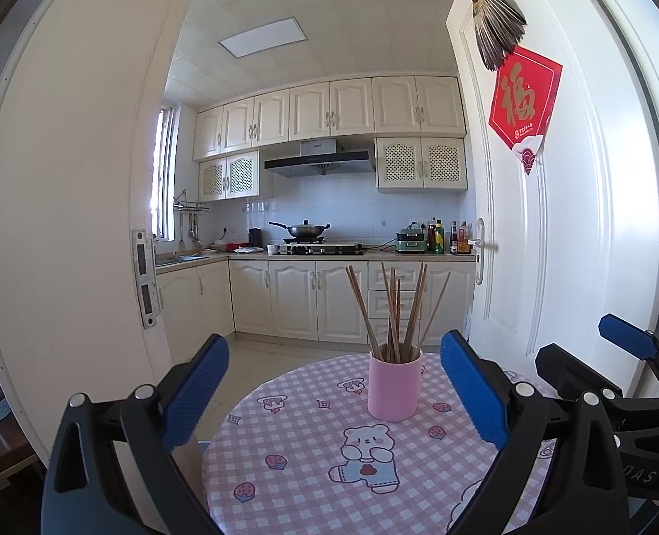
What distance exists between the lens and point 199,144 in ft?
7.823

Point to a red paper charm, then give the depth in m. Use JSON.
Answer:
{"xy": [525, 98], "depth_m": 0.472}

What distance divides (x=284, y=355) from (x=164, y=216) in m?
1.674

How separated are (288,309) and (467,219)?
1.639 metres

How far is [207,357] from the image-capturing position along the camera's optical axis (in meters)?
0.093

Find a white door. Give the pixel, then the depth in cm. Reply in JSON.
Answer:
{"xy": [554, 232], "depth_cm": 48.1}

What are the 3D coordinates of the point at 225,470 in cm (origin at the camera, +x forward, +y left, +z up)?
(25.7, 13.3, -26.0)

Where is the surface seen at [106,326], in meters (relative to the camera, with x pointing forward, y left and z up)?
(0.244, 0.272, -0.075)

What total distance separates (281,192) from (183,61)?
160.8 cm

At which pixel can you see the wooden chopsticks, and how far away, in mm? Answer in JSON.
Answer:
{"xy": [392, 312], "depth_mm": 435}

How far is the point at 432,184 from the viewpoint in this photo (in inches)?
80.06

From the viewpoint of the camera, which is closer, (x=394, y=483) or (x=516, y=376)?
(x=394, y=483)

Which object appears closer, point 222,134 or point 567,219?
point 567,219

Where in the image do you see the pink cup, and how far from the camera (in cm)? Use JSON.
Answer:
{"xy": [394, 385], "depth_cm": 35.7}

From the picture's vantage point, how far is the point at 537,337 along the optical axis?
0.544m

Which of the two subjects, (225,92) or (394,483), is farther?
(225,92)

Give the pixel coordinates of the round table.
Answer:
(314,506)

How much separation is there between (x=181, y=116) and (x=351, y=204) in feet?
6.420

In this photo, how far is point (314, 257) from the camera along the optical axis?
208.0 centimetres

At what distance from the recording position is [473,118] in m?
0.839

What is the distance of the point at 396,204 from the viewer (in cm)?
238.0

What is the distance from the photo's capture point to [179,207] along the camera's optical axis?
90.46 inches
